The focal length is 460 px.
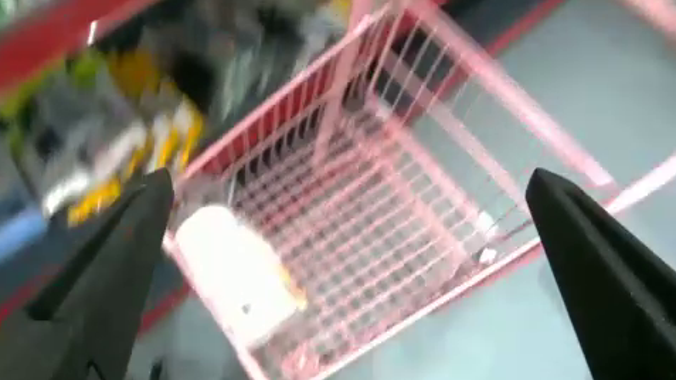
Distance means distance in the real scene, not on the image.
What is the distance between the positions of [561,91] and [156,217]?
167.8 cm

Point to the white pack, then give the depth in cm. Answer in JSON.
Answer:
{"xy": [235, 265], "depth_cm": 53.3}

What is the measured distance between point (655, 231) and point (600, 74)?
53.9cm

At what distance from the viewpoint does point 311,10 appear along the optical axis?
3.083 feet

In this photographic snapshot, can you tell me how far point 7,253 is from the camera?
0.77 m

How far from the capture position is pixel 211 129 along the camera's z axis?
83.3cm

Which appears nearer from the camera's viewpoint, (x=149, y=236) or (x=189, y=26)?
(x=149, y=236)

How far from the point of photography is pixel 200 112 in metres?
0.84

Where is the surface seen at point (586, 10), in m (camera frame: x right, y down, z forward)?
(0.854, -0.621, 1.667)

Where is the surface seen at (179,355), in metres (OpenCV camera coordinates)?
(-0.399, 0.414, 1.135)

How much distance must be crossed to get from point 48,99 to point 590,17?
168.3cm

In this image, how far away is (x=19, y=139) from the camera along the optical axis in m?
0.79

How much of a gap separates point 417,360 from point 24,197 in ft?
3.24

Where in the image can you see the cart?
(427, 116)

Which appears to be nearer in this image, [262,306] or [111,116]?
[262,306]

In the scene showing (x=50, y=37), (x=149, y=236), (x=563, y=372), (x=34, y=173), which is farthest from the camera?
(x=563, y=372)

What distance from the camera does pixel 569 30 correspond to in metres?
1.64

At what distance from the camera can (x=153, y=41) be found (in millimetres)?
900

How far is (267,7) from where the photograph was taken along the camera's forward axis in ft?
3.07
